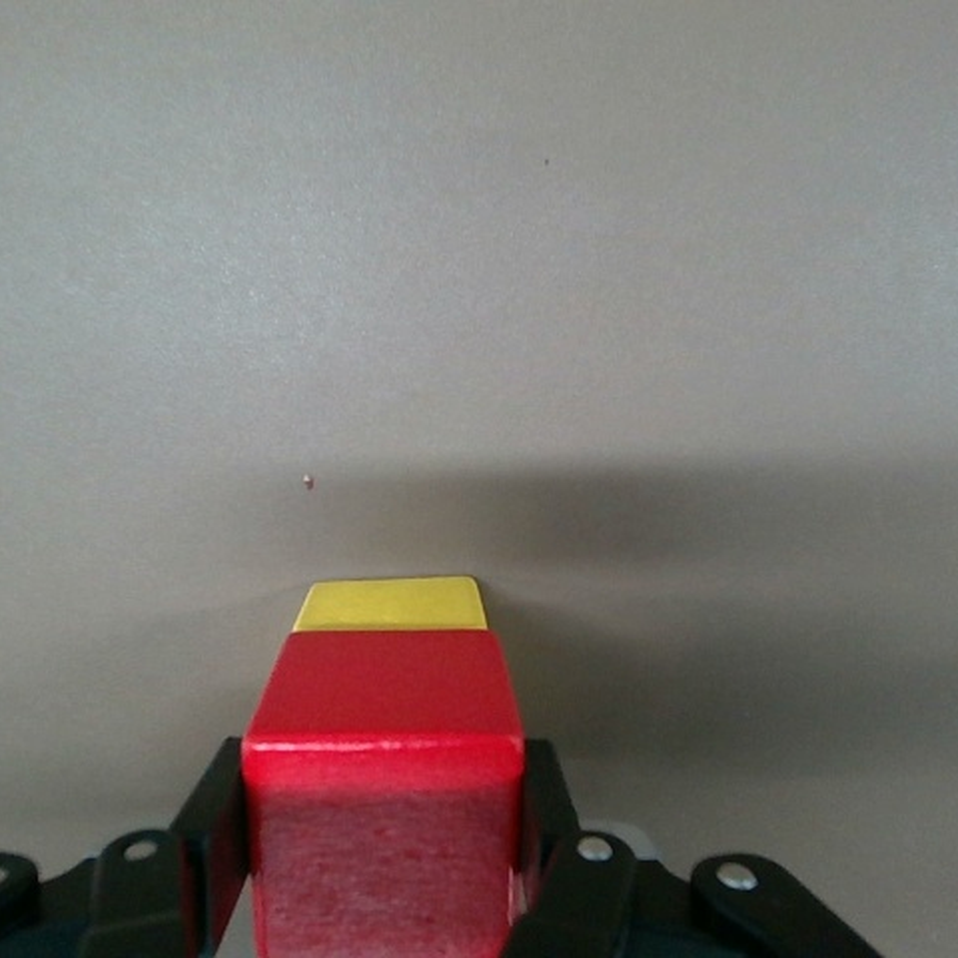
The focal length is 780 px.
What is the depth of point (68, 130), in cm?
21.5
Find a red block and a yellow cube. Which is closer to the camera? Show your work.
Red block: at (382, 743), depth ≈ 13.7 cm
Yellow cube: at (388, 603), depth ≈ 20.9 cm
Depths: 13.7 < 20.9
Closer to the camera: red block
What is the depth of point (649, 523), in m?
0.23
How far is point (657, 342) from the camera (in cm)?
22.7
